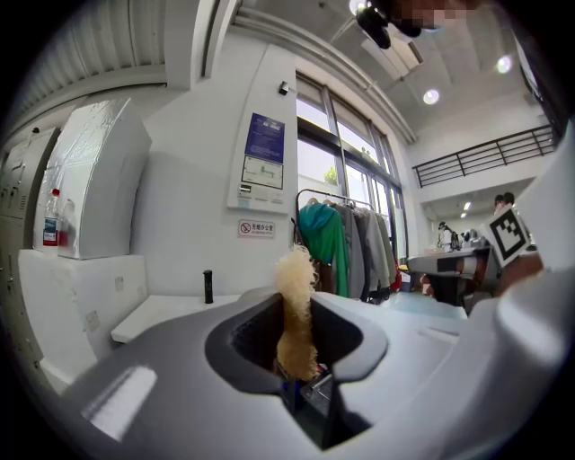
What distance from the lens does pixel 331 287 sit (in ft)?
2.15

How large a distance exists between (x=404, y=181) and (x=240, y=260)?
4544 millimetres

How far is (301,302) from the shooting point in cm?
9.4

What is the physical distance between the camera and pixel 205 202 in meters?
0.74

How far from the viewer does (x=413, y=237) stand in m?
2.89

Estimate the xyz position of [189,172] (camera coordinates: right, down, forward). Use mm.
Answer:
(-620, -349, 692)

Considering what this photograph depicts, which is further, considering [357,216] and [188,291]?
[357,216]

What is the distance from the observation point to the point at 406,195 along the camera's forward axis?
3.06m

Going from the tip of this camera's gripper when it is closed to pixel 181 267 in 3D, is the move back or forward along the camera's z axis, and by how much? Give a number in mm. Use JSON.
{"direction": "forward", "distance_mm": 525}

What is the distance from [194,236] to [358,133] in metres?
3.78

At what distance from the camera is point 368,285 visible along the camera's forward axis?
925 millimetres

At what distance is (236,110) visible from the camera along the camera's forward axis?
853 millimetres

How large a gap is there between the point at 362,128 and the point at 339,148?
215.8 centimetres

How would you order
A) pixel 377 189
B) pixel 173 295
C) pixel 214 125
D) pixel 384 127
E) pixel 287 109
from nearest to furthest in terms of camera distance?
pixel 173 295
pixel 214 125
pixel 287 109
pixel 377 189
pixel 384 127

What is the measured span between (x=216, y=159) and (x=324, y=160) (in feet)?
4.95

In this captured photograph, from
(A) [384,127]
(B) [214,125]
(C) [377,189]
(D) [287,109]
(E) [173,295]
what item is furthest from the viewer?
(A) [384,127]

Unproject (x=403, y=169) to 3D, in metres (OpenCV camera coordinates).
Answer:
(3.342, -1.752, 3.067)

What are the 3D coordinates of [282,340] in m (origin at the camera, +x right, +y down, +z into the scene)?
(-0.006, 0.099, 0.100)

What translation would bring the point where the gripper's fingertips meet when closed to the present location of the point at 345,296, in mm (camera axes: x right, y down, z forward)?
(349, 378, 664)

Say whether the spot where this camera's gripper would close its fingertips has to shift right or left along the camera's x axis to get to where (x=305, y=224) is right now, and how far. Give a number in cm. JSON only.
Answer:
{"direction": "right", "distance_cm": 10.9}

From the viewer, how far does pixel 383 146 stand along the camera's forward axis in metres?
3.17

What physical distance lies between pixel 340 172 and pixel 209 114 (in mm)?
1715

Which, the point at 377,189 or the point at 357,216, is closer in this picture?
the point at 357,216

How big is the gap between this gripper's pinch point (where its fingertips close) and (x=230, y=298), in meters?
0.77

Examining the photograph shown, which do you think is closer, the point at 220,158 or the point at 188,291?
the point at 188,291

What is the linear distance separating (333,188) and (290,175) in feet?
3.11

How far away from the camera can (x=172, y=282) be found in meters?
0.60
